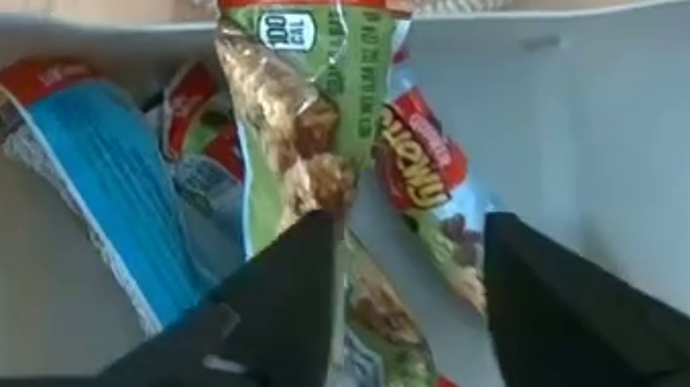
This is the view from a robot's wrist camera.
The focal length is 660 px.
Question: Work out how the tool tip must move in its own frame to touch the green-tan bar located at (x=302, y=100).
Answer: To get to the green-tan bar located at (x=302, y=100): 1.9 cm left, 1.7 cm up and 2.2 cm forward.

